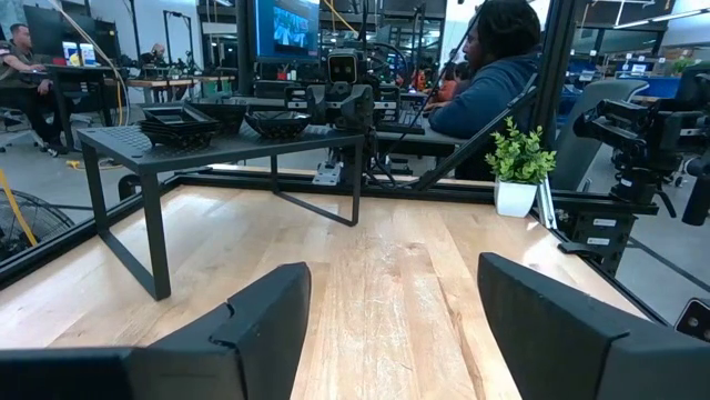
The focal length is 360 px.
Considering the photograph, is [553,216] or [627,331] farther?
[553,216]

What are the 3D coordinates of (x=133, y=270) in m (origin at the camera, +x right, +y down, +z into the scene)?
(-0.280, 0.084, 0.444)

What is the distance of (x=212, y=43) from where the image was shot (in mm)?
4032

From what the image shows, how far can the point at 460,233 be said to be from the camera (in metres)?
0.610

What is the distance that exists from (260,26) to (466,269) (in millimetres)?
989

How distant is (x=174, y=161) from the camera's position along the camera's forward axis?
358 mm

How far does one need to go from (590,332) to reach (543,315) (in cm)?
1.3

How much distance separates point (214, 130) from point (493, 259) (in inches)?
16.14

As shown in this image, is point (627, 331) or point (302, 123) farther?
point (302, 123)

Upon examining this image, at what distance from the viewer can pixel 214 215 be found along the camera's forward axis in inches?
24.57

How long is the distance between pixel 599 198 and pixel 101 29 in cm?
449.5

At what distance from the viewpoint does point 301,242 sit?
547mm

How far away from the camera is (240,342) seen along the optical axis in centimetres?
6.0

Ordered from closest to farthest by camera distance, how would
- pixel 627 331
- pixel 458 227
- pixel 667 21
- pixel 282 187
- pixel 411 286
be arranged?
1. pixel 627 331
2. pixel 411 286
3. pixel 458 227
4. pixel 282 187
5. pixel 667 21

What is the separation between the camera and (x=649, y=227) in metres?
2.802

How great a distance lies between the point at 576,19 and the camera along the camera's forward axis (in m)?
0.651

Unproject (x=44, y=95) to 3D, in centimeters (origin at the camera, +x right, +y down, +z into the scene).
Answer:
(-278.6, -96.3, 316.1)

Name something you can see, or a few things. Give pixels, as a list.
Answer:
- person (487, 77)
